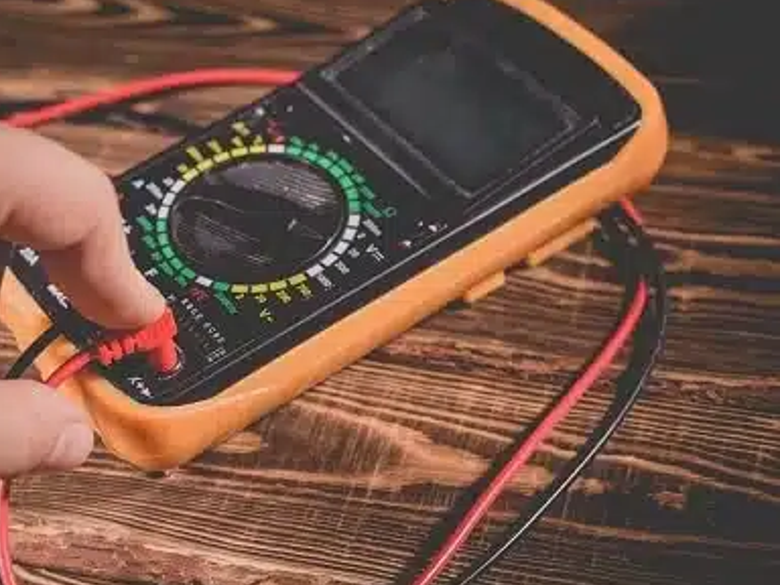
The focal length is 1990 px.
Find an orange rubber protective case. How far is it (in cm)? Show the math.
Position in the image: (382, 311)
Endpoints: (102, 439), (663, 110)
Span in the image = sqrt((663 - 102)^2 + (439 - 110)^2) = 650 px
Actual span: about 17.1 cm
Depth = focal length * actual span / span in the image = 1990 * 17.1 / 650 = 52.4 cm
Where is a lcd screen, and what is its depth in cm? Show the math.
Position in the image: (456, 104)
Endpoints: (354, 61), (545, 143)
Span in the image = sqrt((545 - 354)^2 + (143 - 61)^2) = 208 px
Actual span: about 5.7 cm
Depth = focal length * actual span / span in the image = 1990 * 5.7 / 208 = 54.5 cm
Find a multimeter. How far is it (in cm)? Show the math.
Position in the image: (352, 208)
Endpoints: (47, 372), (614, 55)
Span in the image = sqrt((614 - 47)^2 + (372 - 55)^2) = 650 px
Actual span: about 17.5 cm
Depth = focal length * actual span / span in the image = 1990 * 17.5 / 650 = 53.6 cm
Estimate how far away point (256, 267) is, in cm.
52.6
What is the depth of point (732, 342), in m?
0.53
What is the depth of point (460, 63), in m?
0.56
